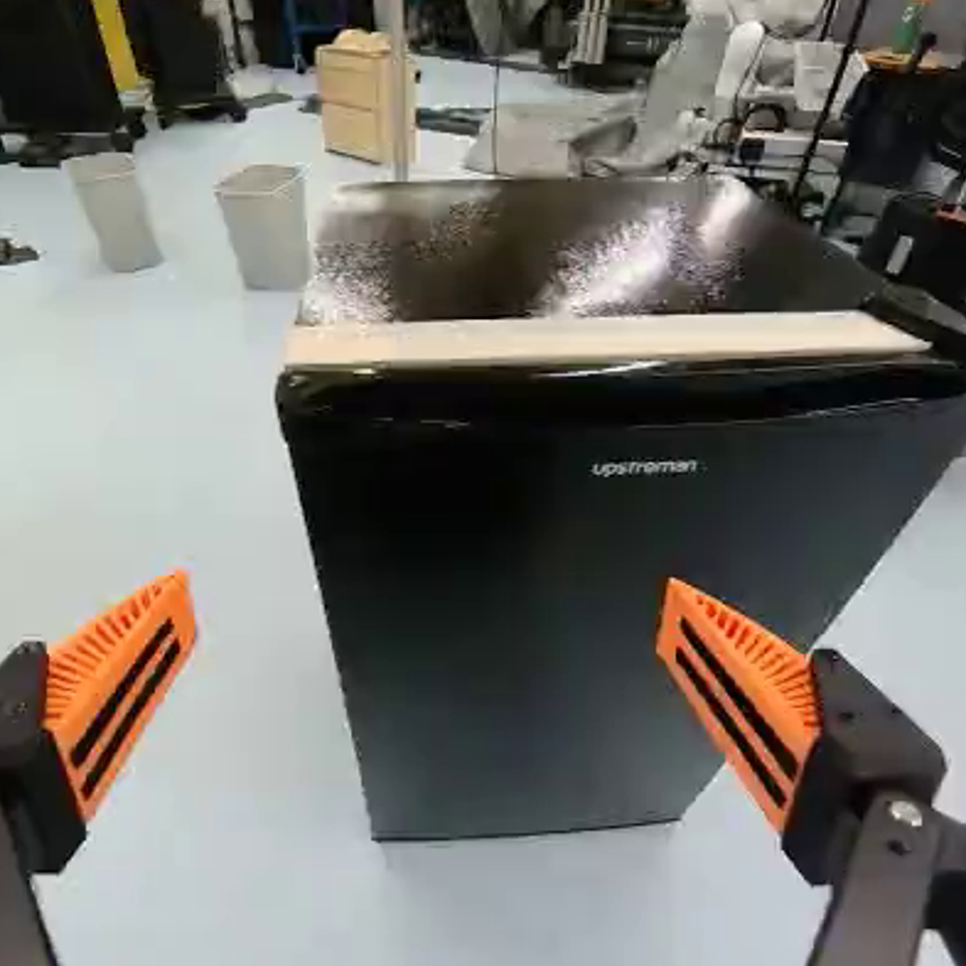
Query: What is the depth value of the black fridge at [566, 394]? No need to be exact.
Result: approximately 37 centimetres
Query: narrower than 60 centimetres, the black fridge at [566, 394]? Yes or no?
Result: yes
